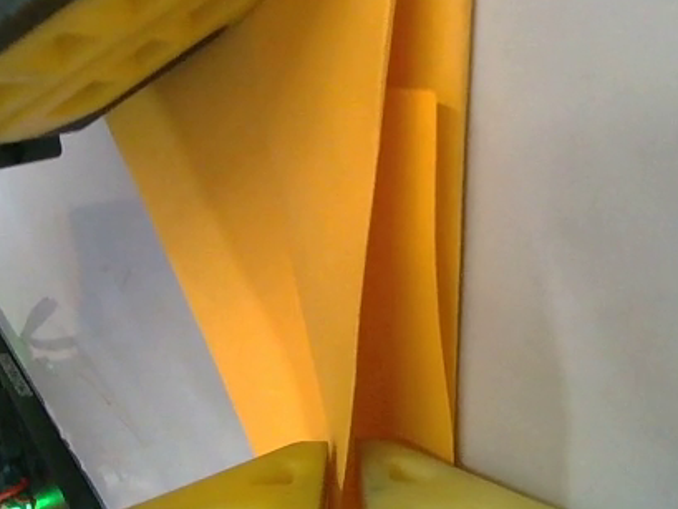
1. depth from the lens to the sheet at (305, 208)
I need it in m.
About 0.095 metres.
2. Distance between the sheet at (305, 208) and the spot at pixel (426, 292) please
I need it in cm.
Somewhere around 2.4 centimetres.
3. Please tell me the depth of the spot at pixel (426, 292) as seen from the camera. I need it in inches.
Looks like 3.2 inches.
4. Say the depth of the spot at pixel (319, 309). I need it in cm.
9.7 centimetres from the camera.
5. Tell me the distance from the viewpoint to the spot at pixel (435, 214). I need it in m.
The camera is 0.078 metres from the spot at pixel (435, 214).
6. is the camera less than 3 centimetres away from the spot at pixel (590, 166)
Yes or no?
no
